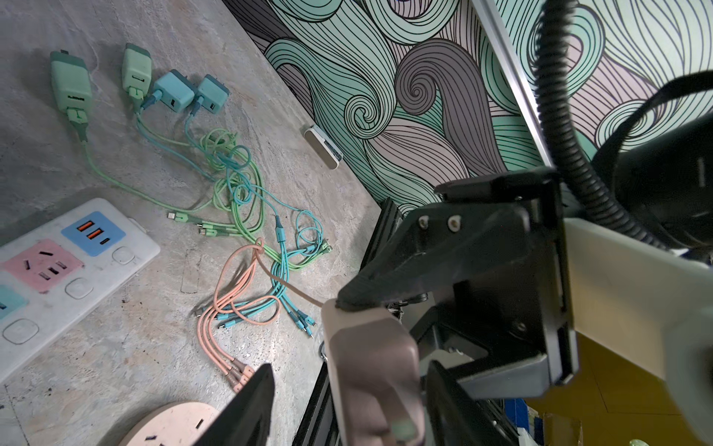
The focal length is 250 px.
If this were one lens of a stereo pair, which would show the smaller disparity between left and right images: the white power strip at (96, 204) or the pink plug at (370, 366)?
the white power strip
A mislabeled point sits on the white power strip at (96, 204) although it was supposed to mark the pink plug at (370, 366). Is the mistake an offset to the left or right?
left
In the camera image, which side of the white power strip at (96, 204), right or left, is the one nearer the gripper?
right
